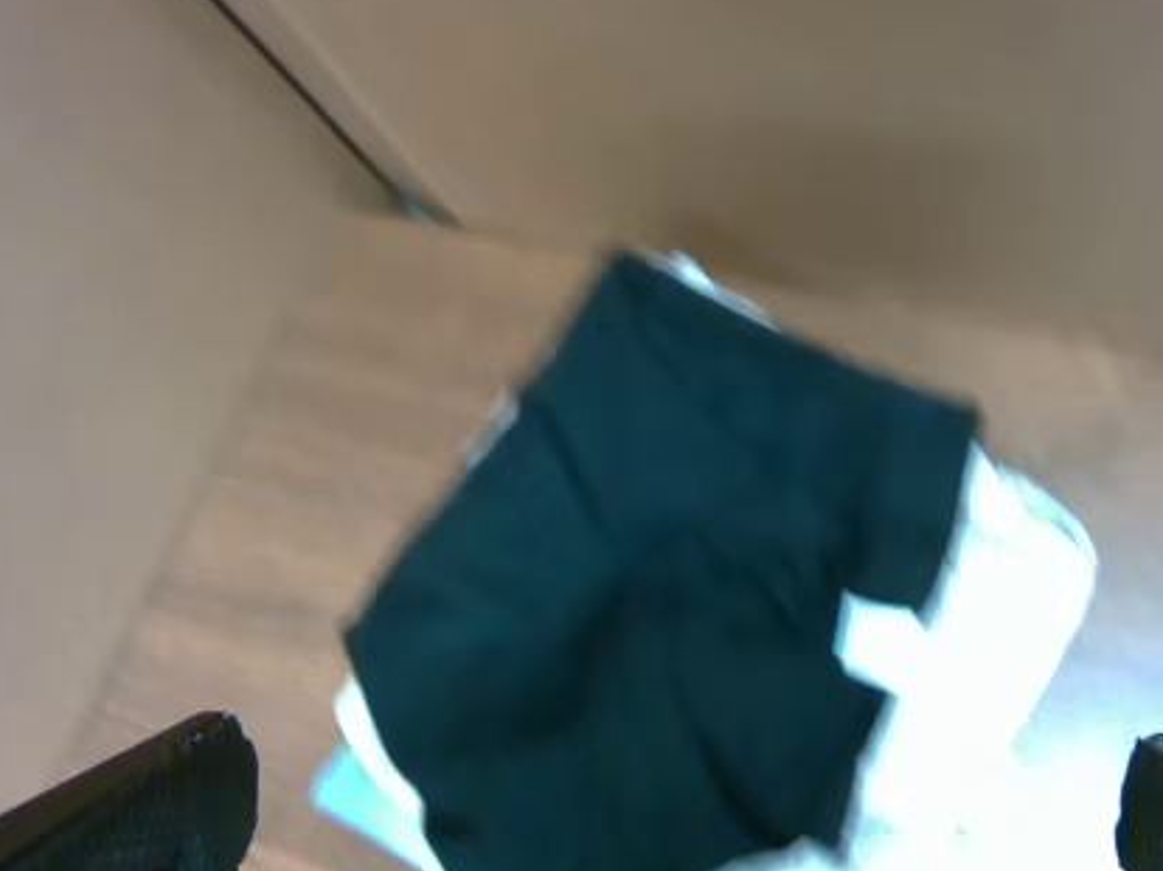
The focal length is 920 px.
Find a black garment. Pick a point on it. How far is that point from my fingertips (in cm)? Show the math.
Where the fingertips would meet: pixel (685, 766), depth ≈ 9.5 cm
Black garment: pixel (625, 717), depth ≈ 35.7 cm
Ahead = object depth - fingertip depth = 35.7 - 9.5 = 26.2 cm
Right of the fingertips ≈ -2.6 cm
Down from the fingertips ≈ 7.4 cm
Distance = sqrt(ahead^2 + right^2 + down^2) = sqrt(26.2^2 + (-2.6)^2 + 7.4^2) = 27.3 cm
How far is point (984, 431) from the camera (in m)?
0.489
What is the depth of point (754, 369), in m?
0.383
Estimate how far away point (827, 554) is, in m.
0.383
